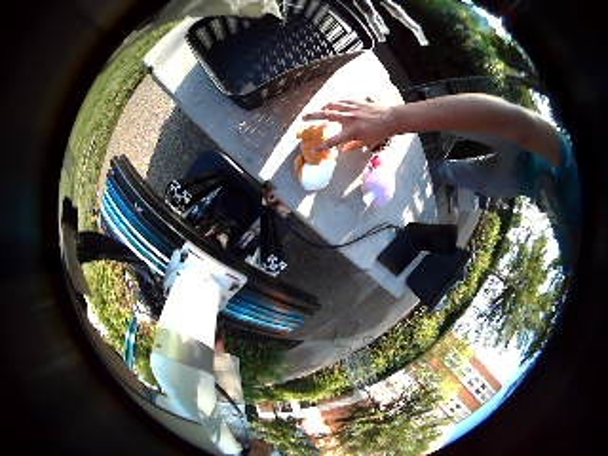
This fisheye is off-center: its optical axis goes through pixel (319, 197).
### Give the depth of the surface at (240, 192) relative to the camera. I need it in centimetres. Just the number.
51.4

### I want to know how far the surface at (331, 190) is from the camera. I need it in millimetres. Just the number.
449

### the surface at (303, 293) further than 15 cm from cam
yes

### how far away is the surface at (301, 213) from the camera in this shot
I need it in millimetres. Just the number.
448

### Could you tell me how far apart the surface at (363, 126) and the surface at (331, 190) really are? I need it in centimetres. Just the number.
25.2

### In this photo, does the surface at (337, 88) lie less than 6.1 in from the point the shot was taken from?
no

